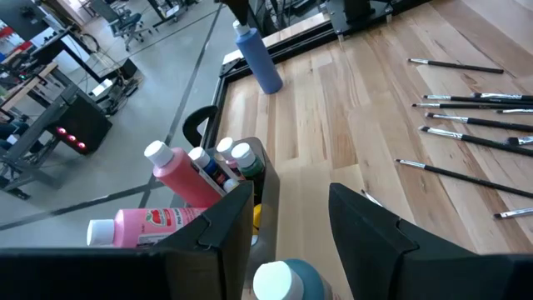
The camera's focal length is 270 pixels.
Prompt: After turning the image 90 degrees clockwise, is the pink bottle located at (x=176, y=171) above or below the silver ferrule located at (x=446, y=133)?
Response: above

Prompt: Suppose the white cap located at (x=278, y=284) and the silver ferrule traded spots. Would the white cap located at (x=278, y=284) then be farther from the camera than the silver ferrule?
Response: yes

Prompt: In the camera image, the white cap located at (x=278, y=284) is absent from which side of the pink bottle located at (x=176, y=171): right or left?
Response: left

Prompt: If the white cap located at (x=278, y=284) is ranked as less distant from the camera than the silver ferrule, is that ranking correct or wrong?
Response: correct

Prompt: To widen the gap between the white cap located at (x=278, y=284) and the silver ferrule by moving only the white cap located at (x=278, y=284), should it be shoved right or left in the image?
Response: left

